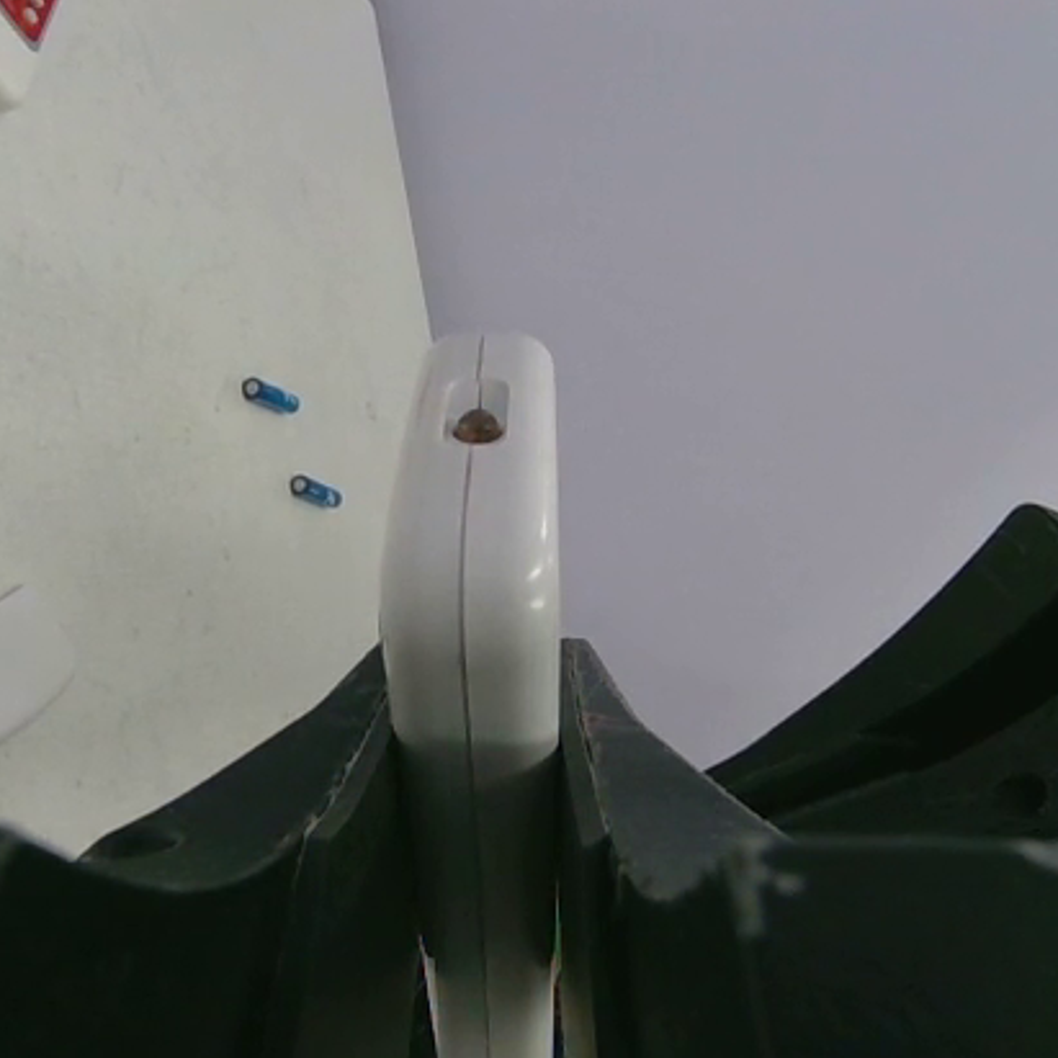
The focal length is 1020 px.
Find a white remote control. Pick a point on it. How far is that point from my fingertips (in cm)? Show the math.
Where the fingertips would meet: pixel (491, 653), depth ≈ 14.9 cm
White remote control: pixel (472, 583), depth ≈ 9.0 cm
Ahead = object depth - fingertip depth = 9.0 - 14.9 = -5.9 cm
Right of the fingertips ≈ 0.0 cm
Down from the fingertips ≈ -1.3 cm
Straight-line distance = √(ahead² + right² + down²) = √((-5.9)² + 0.0² + (-1.3)²) = 6.0 cm
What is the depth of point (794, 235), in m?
0.80
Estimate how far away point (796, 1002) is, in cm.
3.0
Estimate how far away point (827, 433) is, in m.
0.79
